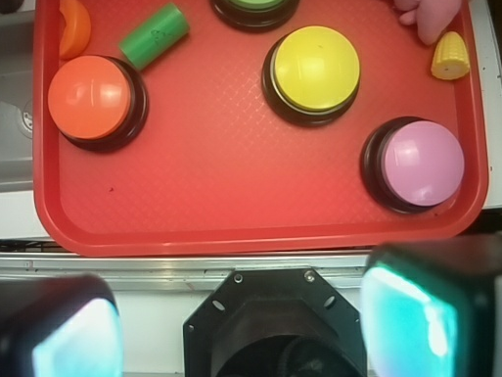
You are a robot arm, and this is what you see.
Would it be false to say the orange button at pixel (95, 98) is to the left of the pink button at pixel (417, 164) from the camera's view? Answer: No.
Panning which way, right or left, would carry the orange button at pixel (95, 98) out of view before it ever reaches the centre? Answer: Right.
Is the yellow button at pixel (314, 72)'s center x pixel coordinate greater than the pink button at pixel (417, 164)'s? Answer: No.
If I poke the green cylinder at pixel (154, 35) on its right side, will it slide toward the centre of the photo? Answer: No.
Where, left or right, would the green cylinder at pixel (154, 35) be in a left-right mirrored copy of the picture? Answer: Right.
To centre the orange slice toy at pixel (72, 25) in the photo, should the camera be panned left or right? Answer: Left.
